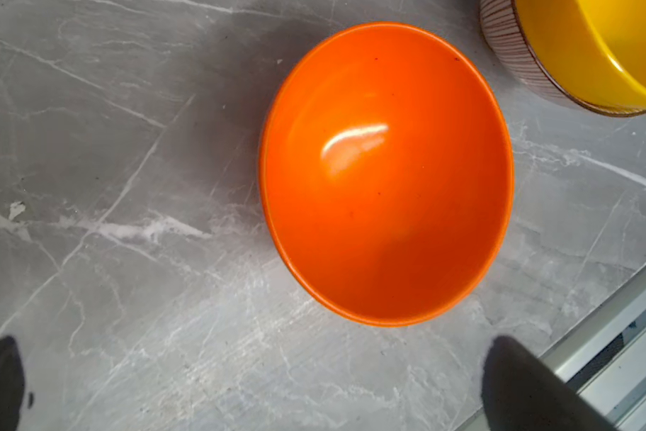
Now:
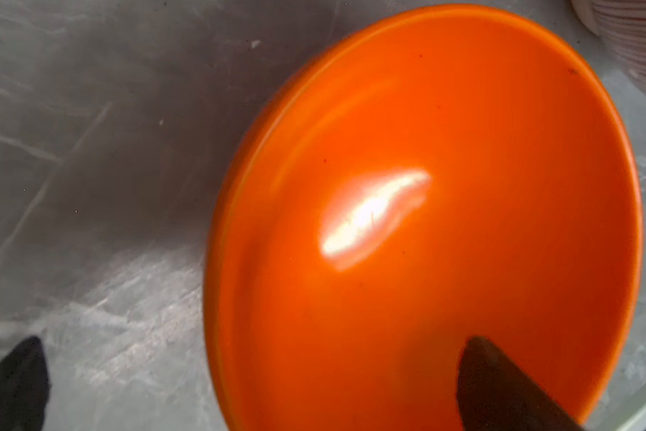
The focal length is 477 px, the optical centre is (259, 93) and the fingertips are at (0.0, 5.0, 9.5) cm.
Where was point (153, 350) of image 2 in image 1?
[217, 254]
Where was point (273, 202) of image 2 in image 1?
[293, 139]
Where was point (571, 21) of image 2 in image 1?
[484, 49]
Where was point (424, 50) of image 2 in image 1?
[368, 48]
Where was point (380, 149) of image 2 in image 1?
[355, 116]
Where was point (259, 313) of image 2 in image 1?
[286, 202]
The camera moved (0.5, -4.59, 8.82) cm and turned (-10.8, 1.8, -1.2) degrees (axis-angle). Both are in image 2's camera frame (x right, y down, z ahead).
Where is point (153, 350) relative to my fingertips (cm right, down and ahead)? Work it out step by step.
Same point in image 1: (217, 254)
Lens distortion: small
Without the rotation = (217, 254) rotated by (10.8, -1.8, 1.2) degrees = (202, 158)
Shift in y = 158 - 350 = -192 px
Pixels from centre = 158 - 93 = 65 px
Depth = (focal length * move down - pixels from centre * move ahead) / shift = (477 * (-4.59) - 65 * 8.82) / (-192) = (-2189.43 - 573.3) / (-192) = -2762.73 / (-192) = 14.4 cm
Right of the camera ≈ -3.2 cm
Down from the camera ≈ 7.3 cm
Offset = (right, down, depth) - fingertips = (-3.2, 7.3, 14.4) - (0.0, 5.0, 9.5) = (-3.2, 2.3, 4.9) cm
If I closed now, would that point be between the fingertips? no
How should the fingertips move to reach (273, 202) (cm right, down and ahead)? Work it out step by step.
Same point in image 1: (293, 139)
Lens distortion: small
Without the rotation = (293, 139) rotated by (10.8, -1.8, 1.2) degrees = (278, 49)
Shift in y = 49 - 202 = -153 px
Pixels from centre = 49 - 93 = -44 px
Depth = (focal length * move down - pixels from centre * move ahead) / shift = (477 * (-4.59) - (-44) * 8.82) / (-153) = (-2189.43 - (-388.08)) / (-153) = -1801.35 / (-153) = 11.8 cm
Right of the camera ≈ 0.3 cm
Down from the camera ≈ 2.5 cm
Offset = (right, down, depth) - fingertips = (0.3, 2.5, 11.8) - (0.0, 5.0, 9.5) = (0.3, -2.5, 2.3) cm
If I closed now, would that point be between the fingertips? no
